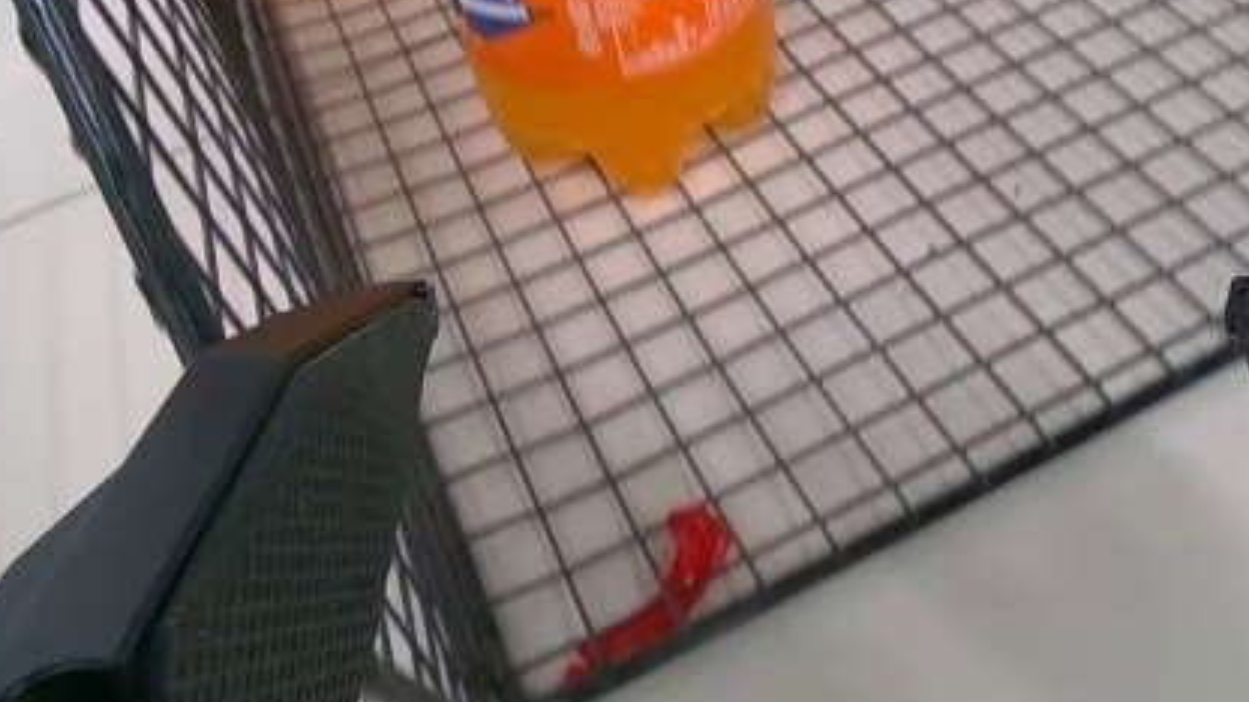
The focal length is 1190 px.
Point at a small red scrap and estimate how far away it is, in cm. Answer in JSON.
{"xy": [701, 547], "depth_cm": 18.6}
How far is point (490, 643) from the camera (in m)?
0.179
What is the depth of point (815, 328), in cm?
21.6
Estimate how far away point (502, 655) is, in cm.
17.8
